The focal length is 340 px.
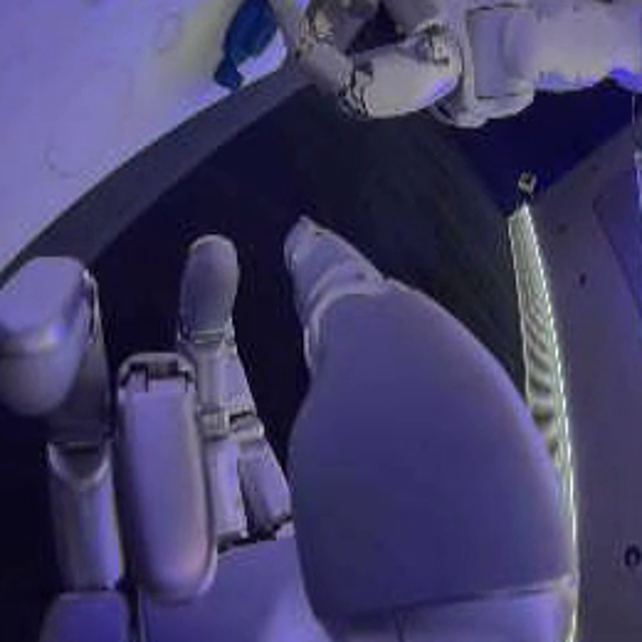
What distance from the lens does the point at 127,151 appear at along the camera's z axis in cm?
21.0

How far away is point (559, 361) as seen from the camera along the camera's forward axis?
1966 millimetres

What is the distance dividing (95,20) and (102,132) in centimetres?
7.2

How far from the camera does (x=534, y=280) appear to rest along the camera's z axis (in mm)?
2398

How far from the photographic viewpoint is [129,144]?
207 millimetres

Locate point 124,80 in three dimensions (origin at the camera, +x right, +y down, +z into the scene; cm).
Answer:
(-11.3, -11.5, 15.6)

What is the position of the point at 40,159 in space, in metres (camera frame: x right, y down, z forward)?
(-0.146, -0.070, 0.130)

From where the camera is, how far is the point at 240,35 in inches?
8.82

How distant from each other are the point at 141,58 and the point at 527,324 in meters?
2.734

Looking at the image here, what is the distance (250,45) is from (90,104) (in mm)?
150

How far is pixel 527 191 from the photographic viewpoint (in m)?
2.712

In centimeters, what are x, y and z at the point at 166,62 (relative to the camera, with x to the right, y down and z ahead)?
(-10.0, -13.8, 18.2)

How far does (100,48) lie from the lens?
12.2cm

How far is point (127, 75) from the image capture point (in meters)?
0.156

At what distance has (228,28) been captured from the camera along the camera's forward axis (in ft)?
0.712
